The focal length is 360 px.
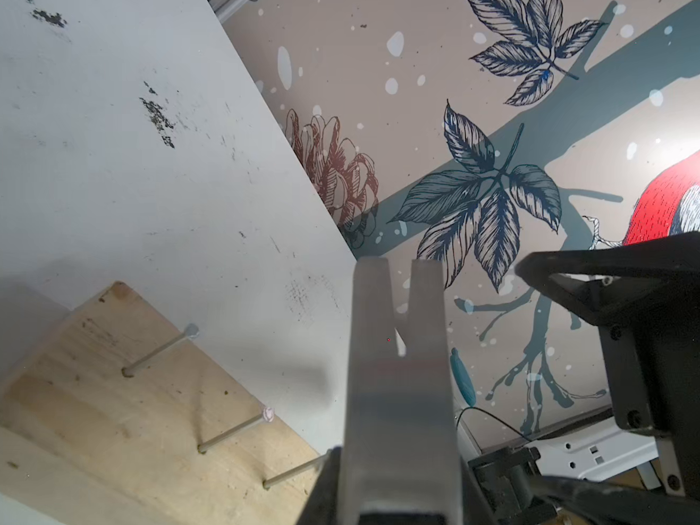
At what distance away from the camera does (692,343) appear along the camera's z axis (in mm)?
139

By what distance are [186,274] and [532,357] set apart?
65.6 cm

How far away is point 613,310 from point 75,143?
349 millimetres

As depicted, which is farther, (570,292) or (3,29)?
(3,29)

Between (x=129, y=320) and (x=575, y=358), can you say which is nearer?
(x=129, y=320)

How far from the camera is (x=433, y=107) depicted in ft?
1.967

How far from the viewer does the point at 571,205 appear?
1.895 feet

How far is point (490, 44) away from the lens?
0.548m

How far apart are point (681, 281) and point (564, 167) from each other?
499 mm

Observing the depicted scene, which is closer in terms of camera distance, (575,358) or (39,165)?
(39,165)

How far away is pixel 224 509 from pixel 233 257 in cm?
21.4

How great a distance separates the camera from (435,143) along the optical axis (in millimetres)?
615

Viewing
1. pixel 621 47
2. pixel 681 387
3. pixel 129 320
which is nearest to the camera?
pixel 681 387

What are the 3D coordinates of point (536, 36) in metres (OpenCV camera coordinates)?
(0.294, -0.331, 0.525)

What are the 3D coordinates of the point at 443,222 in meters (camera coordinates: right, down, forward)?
(0.176, -0.069, 0.652)

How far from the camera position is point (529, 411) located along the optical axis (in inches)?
28.94

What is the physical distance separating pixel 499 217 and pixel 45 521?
0.626 m

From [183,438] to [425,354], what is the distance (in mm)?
164

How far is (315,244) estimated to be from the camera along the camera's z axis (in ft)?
1.771

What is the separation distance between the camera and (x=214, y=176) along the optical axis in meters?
0.398

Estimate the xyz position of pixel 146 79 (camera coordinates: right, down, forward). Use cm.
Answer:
(-19.5, -16.7, 37.4)

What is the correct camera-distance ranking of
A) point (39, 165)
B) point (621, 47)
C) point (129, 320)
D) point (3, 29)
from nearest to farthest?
point (129, 320), point (39, 165), point (3, 29), point (621, 47)

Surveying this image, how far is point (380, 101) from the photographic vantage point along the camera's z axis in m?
0.625
